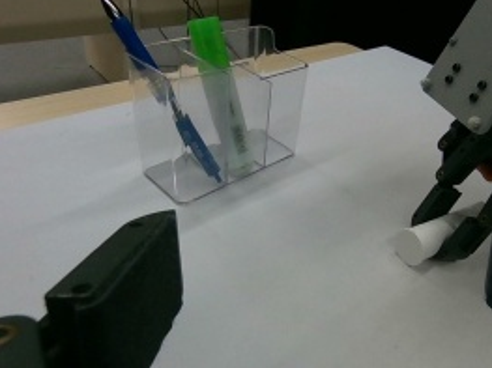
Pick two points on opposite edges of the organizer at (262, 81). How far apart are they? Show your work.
Actual span ~ 13.2 cm
Opposite edges: (135, 128), (301, 100)
Apparent span = sqrt((301 - 135)**2 + (128 - 100)**2) = 168 px
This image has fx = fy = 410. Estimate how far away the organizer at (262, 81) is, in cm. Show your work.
Distance from the camera = focal length * actual span / apparent span = 410 * 13.2 / 168 = 32.2 cm
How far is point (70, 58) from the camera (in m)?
2.08
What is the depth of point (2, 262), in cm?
24.5
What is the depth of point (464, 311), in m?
0.26
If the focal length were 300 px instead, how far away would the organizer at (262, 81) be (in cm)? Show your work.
Distance from the camera = focal length * actual span / apparent span = 300 * 13.2 / 168 = 23.6 cm
